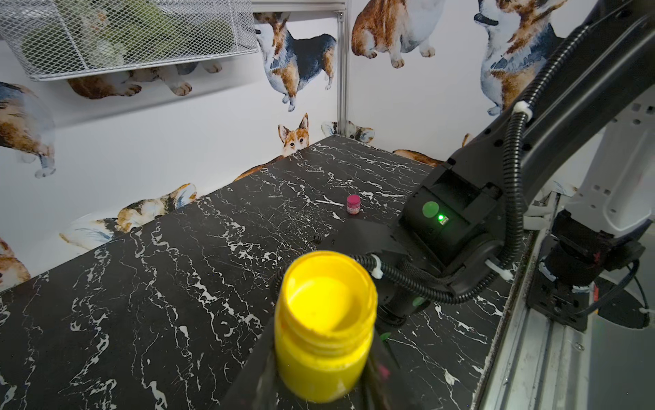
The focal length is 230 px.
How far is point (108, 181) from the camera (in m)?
0.533
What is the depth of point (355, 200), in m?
0.567
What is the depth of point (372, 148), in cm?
86.4
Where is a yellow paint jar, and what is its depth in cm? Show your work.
Pixel: (337, 286)
Opposite edges: (274, 320), (373, 333)
Size in the image = √((373 − 274)² + (333 − 320)²) = 100 px
Real size ≈ 3.0 cm
Depth = focal length × real size ÷ size in the image = 230 × 3.0 ÷ 100 = 6.9 cm
